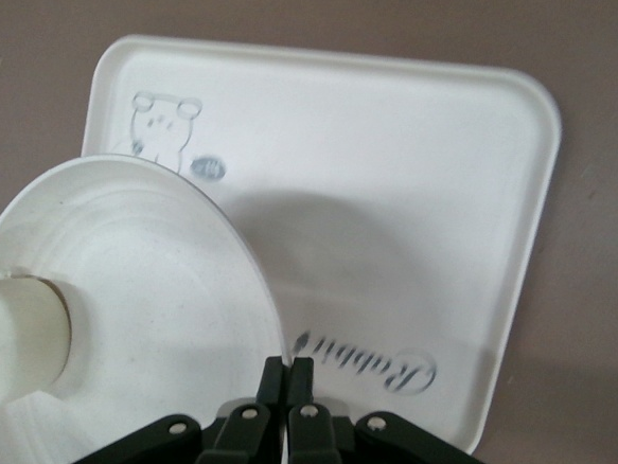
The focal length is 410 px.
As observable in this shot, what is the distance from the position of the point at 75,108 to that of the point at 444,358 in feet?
1.07

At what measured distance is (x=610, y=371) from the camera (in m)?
0.20

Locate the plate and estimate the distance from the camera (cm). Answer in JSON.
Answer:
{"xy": [155, 292], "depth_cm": 19.6}

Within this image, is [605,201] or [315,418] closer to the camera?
[315,418]

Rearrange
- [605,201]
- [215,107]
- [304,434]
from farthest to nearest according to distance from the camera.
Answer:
[215,107] → [605,201] → [304,434]

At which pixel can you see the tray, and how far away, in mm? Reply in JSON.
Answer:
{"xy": [399, 208], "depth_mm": 234}

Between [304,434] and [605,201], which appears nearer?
[304,434]

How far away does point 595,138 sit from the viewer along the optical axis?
0.20m

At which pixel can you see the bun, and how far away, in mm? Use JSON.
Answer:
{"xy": [12, 340], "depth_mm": 180}

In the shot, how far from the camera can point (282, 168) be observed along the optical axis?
0.26m

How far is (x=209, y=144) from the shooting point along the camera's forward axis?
10.94 inches

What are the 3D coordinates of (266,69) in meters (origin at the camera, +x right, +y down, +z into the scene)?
(-0.027, -0.104, 0.262)

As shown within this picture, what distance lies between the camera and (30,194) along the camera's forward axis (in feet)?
0.63

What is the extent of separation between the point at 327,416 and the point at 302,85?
199 mm

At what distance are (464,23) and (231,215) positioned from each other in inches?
7.06

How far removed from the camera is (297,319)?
257 mm

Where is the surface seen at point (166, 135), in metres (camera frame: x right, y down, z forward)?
(-0.100, -0.068, 0.290)

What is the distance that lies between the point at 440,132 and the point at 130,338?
0.19m

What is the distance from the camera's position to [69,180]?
0.19 meters

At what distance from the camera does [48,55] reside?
1.102 feet
